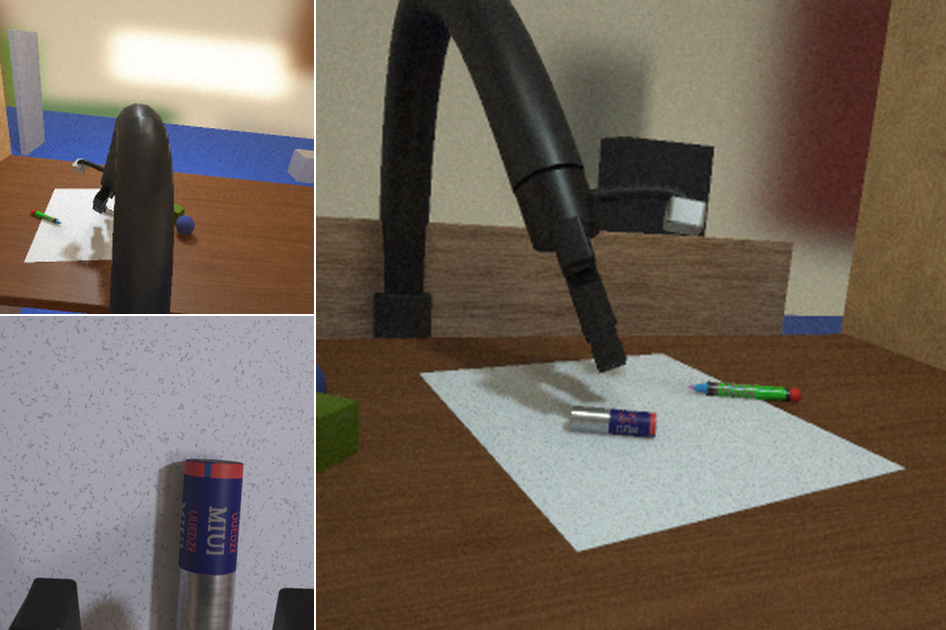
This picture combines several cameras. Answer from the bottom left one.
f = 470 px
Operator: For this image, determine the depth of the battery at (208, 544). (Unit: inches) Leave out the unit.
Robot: 6.3
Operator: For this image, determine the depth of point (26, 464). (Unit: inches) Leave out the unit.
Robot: 6.3
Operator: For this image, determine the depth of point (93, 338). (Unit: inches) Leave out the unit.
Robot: 6.4
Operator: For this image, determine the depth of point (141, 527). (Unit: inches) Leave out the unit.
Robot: 6.9
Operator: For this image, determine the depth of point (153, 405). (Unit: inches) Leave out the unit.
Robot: 6.7
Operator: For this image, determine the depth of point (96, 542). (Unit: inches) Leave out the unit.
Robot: 6.7
